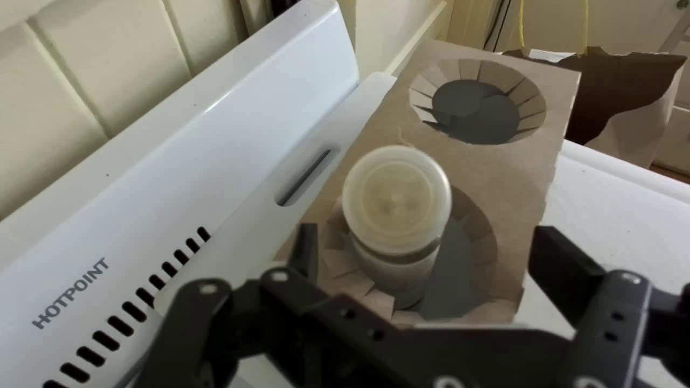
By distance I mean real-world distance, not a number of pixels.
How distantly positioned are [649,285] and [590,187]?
21.9cm

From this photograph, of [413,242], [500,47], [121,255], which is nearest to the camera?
[413,242]

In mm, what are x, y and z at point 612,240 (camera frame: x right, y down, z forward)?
(184, 31, 276)

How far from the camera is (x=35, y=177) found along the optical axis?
0.806 ft

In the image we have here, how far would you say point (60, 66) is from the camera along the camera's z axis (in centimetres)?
23.3

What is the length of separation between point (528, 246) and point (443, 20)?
1.444 m

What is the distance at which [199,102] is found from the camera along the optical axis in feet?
0.914

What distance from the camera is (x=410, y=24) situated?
114.1 cm

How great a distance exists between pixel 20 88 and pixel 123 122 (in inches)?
2.71

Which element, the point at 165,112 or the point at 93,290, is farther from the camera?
the point at 165,112

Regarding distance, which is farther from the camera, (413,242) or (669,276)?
(669,276)

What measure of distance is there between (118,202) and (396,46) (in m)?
0.996

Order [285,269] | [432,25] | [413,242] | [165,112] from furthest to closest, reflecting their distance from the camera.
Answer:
[432,25] > [165,112] > [413,242] > [285,269]

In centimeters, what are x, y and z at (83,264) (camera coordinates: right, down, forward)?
(-15.2, 3.9, 22.7)

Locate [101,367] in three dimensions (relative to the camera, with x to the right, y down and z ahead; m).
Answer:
(-0.151, 0.106, 0.243)

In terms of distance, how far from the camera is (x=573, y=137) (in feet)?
1.841

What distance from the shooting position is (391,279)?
0.179m

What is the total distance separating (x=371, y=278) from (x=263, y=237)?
132 mm

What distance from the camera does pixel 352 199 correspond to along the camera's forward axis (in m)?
0.166

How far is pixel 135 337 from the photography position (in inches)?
10.08

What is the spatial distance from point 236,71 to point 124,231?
0.457ft

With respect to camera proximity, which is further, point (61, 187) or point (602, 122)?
point (602, 122)

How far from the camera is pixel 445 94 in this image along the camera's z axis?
263 mm
